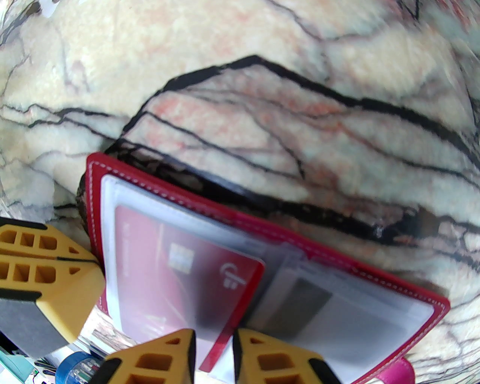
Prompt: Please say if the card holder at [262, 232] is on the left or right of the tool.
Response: Right

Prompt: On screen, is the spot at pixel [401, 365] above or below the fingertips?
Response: Below

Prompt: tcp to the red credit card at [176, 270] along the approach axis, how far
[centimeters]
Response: 0.5 centimeters

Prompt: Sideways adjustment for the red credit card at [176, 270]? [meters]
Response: 0.016 meters left

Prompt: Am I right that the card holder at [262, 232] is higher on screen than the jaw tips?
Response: Yes

